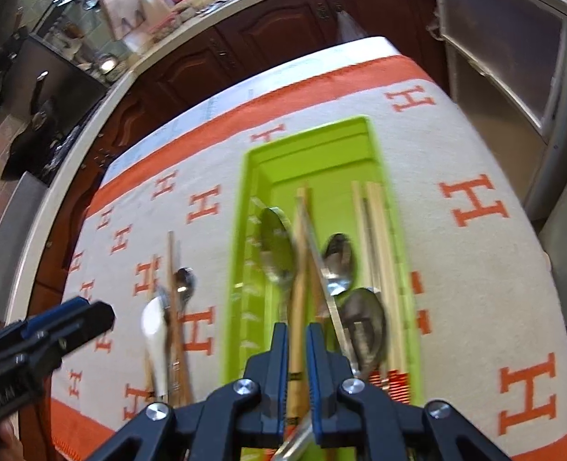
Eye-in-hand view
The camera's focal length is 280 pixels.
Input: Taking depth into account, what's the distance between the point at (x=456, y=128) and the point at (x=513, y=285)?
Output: about 161mm
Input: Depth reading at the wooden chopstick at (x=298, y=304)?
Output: about 188mm
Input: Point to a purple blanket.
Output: purple blanket not visible
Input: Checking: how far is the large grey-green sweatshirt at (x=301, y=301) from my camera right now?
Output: not in frame
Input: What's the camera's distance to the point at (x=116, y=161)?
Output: about 595mm
